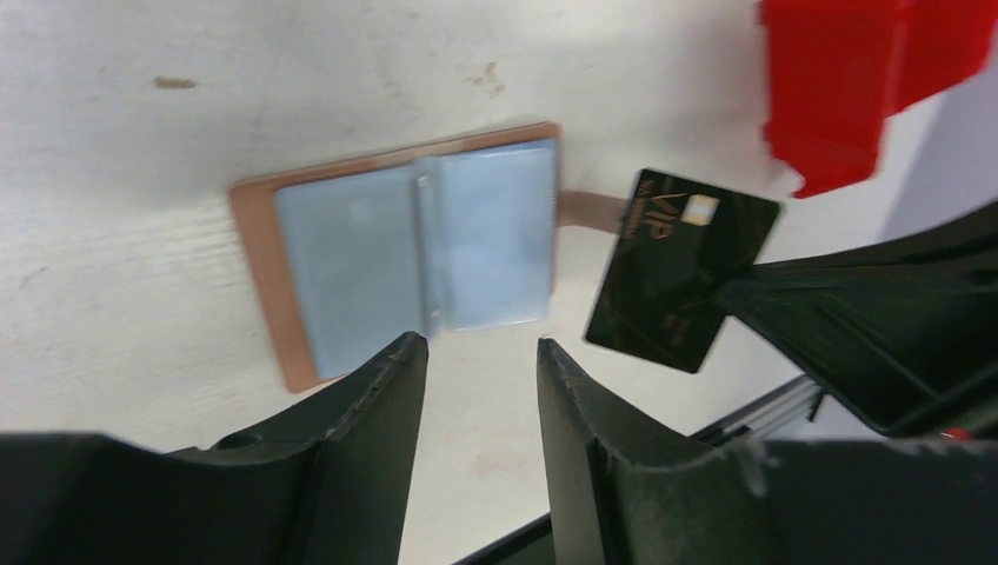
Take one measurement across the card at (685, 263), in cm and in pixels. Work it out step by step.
Actual size ≈ 7.7 cm
Endpoints: (654, 361), (710, 186)
Size in pixels = √((710 - 654)² + (361 - 186)²) = 184 px
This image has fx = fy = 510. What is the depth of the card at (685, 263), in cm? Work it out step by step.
Distance = focal length · actual size / size in pixels = 510 · 7.7 / 184 = 21.3 cm
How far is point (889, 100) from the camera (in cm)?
28.9
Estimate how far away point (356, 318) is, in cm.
24.8
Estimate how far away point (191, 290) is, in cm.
20.0
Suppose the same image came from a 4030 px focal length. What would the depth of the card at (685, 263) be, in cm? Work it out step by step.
Distance = focal length · actual size / size in pixels = 4030 · 7.7 / 184 = 168.6 cm
